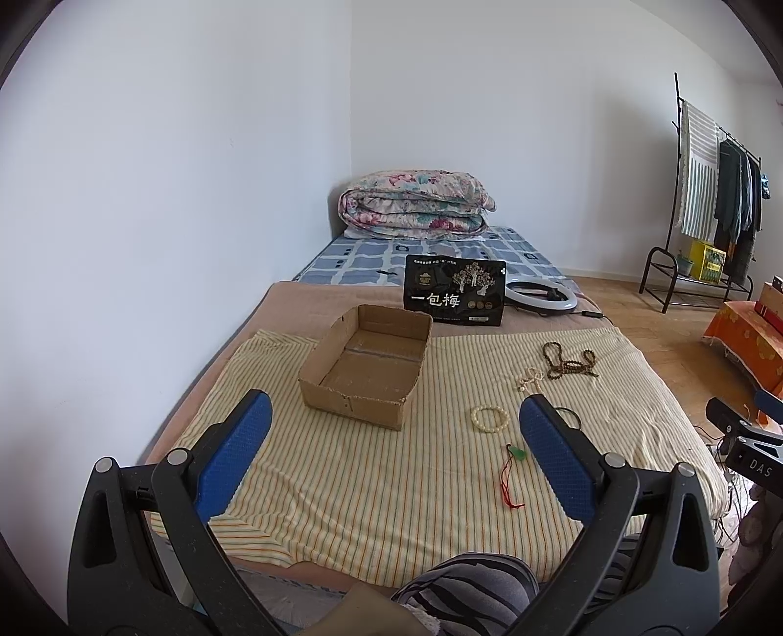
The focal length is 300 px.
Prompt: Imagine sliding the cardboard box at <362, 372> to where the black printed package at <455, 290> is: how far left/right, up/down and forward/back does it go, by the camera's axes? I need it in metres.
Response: 0.198 right, 0.156 up and 0.153 forward

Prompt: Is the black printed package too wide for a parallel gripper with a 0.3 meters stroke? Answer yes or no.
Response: no

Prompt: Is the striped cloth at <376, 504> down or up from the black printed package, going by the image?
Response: down

